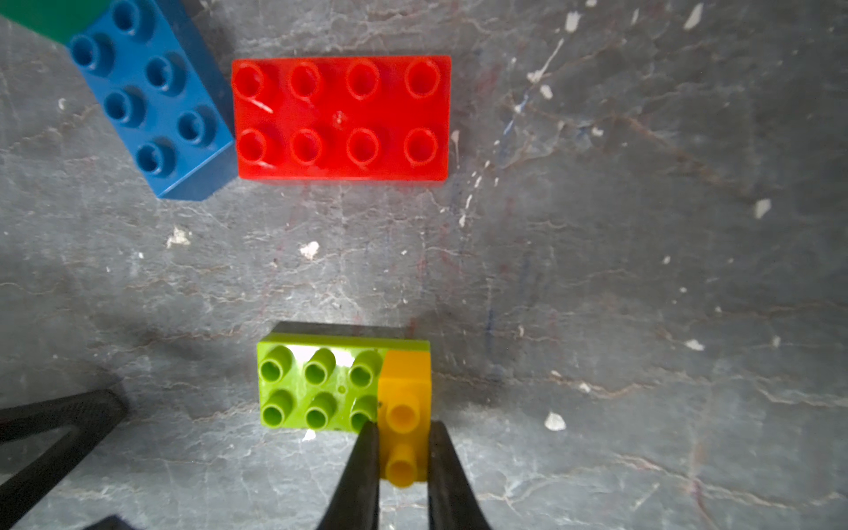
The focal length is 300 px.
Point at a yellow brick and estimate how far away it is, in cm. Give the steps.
Pixel: (404, 387)
Edge pixels: (378, 418), (430, 419)
Span in the image = √((430 - 378)² + (419 - 418)²) = 52 px
Real span ≈ 1.5 cm
Distance = focal length × real span / span in the image = 300 × 1.5 / 52 = 8.7 cm
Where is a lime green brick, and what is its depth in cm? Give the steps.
Pixel: (319, 374)
Edge pixels: (339, 430), (343, 337)
Span in the image = √((343 - 339)² + (430 - 337)²) = 93 px
Real span ≈ 3.1 cm
Distance = focal length × real span / span in the image = 300 × 3.1 / 93 = 10.0 cm
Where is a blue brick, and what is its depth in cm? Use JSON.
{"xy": [142, 58], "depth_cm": 8.5}
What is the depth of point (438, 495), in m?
0.066
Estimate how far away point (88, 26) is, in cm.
8.5
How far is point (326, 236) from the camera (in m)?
0.106
